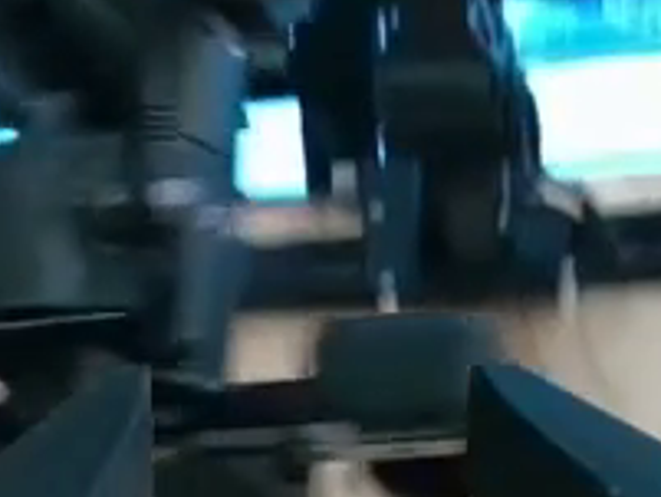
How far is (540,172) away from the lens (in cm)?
70.7

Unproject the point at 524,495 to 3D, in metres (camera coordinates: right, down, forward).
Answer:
(0.016, 0.021, 0.093)

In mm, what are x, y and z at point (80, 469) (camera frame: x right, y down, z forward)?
(-19, 16, 78)

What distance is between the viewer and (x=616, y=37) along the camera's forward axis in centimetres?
335.0

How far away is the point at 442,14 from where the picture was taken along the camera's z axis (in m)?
0.611

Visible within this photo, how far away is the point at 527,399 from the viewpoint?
3.86 inches

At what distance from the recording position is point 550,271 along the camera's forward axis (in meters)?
0.655

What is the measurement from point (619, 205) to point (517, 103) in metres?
0.134

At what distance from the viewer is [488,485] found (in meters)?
0.102

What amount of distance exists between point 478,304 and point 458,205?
0.202ft

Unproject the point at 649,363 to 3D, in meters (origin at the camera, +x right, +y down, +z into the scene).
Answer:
(0.169, 0.061, 0.592)

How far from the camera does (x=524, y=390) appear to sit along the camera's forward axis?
0.100 m

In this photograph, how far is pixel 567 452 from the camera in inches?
3.38

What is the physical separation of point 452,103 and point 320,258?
13.5 centimetres

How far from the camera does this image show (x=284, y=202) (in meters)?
0.817
